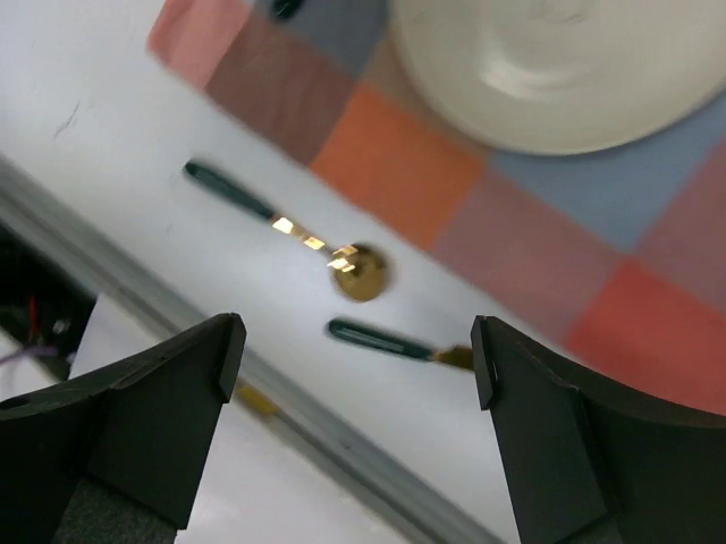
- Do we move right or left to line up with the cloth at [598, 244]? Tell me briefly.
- Right, judging by the image.
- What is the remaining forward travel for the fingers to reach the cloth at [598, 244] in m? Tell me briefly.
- 0.105m.
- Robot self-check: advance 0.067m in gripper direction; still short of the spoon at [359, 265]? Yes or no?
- Yes
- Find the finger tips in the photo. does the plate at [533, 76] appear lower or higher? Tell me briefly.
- In the photo, the plate at [533, 76] appears higher than the finger tips.
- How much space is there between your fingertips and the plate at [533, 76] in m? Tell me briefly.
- Approximately 0.207m.
